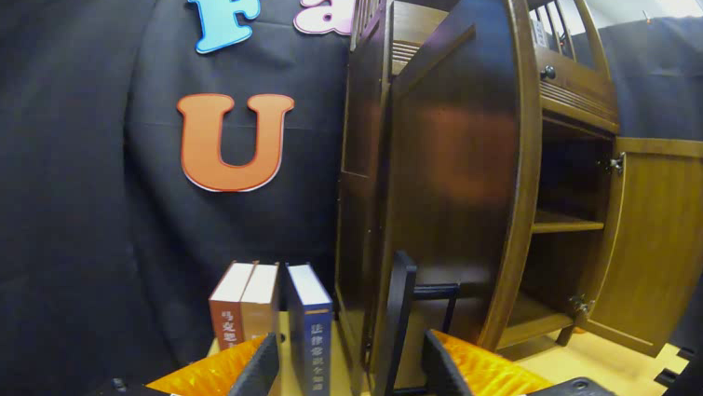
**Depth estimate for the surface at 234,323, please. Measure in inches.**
12.6 inches

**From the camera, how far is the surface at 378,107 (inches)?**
14.1 inches

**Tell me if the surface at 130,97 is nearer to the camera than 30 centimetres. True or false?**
False

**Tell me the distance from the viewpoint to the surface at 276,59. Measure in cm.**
71.9 centimetres

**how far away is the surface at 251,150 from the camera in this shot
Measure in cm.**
72.9 centimetres

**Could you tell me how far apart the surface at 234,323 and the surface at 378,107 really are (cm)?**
35.6 centimetres

